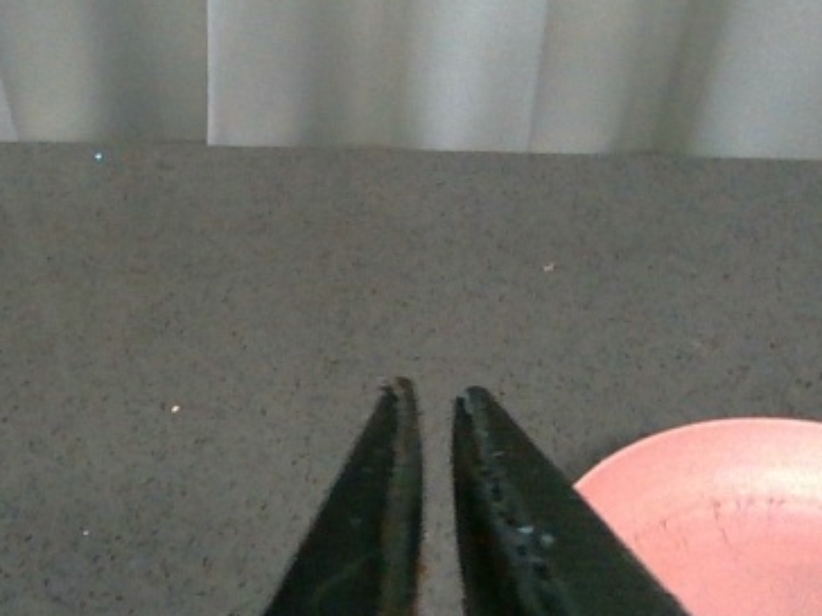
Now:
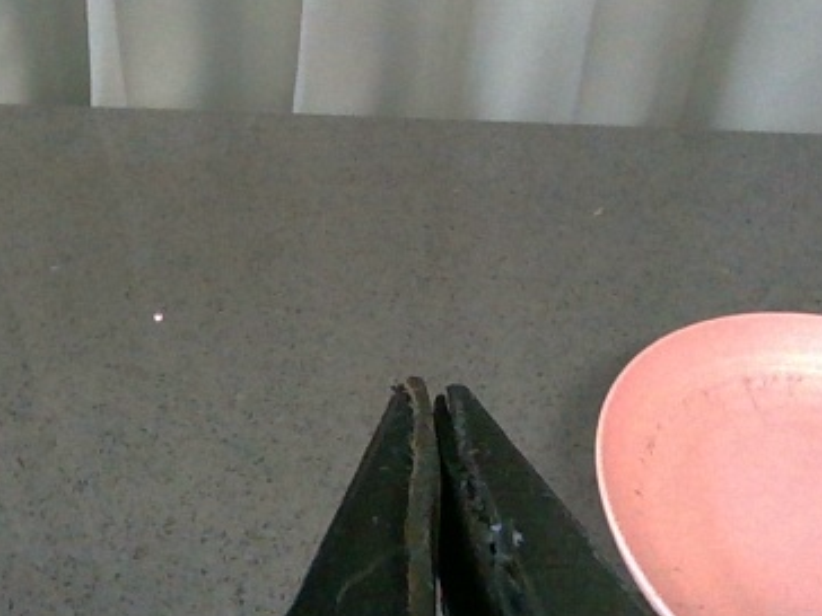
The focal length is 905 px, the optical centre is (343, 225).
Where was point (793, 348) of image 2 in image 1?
[775, 461]
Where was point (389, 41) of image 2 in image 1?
[312, 63]
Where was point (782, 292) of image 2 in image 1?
[764, 372]
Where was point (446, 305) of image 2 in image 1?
[355, 398]
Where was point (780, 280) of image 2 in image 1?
[762, 356]
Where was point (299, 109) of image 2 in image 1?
[213, 140]
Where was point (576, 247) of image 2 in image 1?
[520, 314]
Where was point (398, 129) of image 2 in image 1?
[326, 163]
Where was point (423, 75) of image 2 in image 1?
[354, 100]
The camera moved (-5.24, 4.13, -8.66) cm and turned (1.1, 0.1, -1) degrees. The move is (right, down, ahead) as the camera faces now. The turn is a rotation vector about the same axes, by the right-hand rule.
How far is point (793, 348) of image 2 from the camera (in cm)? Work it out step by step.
Same point in image 1: (775, 461)
Lens distortion: small
Corrected for the turn = (775, 461) rotated by (-1.1, -0.1, 1) degrees = (771, 487)
Parallax in y = 487 - 348 = 139 px
Pixels from centre = 487 - 225 = 262 px
Depth = (focal length * move down - pixels from centre * move ahead) / parallax = (905 * 4.13 - 262 * (-8.66)) / 139 = (3737.65 - (-2268.92)) / 139 = 6006.57 / 139 = 43.2 cm
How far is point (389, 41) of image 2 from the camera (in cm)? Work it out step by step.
Same point in image 1: (312, 63)
Lens distortion: small
Corrected for the turn = (312, 63) rotated by (-1.1, -0.1, 1) degrees = (313, 80)
Parallax in x = 313 - 389 = -76 px
Pixels from centre = 313 - 343 = -30 px
Depth = (focal length * move right - pixels from centre * move ahead) / parallax = (905 * (-5.24) - (-30) * (-8.66)) / (-76) = (-4742.2 - 259.8) / (-76) = -5002 / (-76) = 65.8 cm
